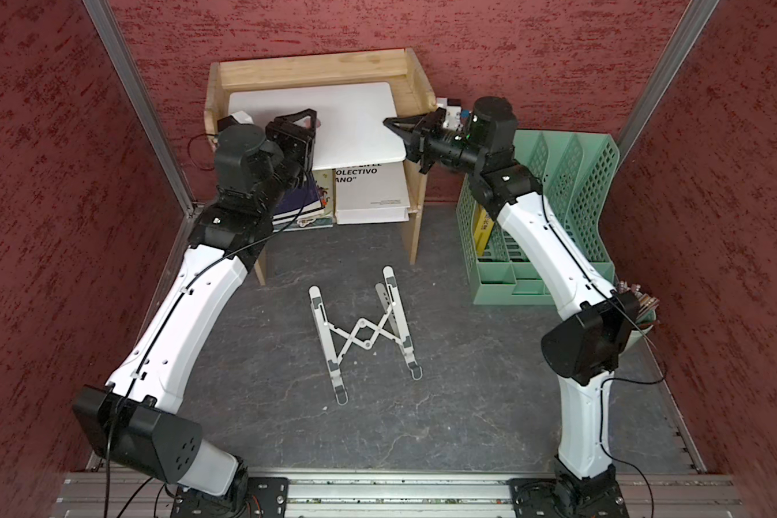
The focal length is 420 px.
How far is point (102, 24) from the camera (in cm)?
84.9
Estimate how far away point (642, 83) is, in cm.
97.4
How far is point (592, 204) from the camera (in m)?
1.075
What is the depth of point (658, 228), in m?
0.987
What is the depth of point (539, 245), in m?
0.574
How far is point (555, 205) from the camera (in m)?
1.110
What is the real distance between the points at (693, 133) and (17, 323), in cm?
130.6
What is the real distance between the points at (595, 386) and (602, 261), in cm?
54.2
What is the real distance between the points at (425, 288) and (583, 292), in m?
0.543
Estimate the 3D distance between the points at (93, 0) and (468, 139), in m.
0.777
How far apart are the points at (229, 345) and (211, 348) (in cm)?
3.9
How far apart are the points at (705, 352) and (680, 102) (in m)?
0.533
